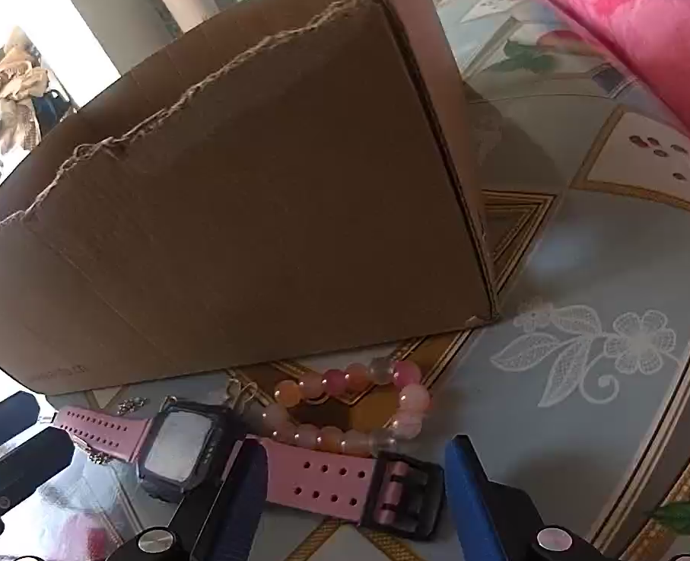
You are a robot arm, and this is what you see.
### What's the camera depth reading for pixel (370, 381)?
A: 0.105 meters
B: 0.161 meters
C: 0.377 meters
D: 0.246 meters
B

### Not the pixel distance, the real one: how far is pixel (370, 381) from pixel (565, 489)?
A: 0.077 meters
B: 0.158 meters
A

### I need to know: is pixel (354, 8) over 0.05 meters from the camera?
A: No
B: Yes
B

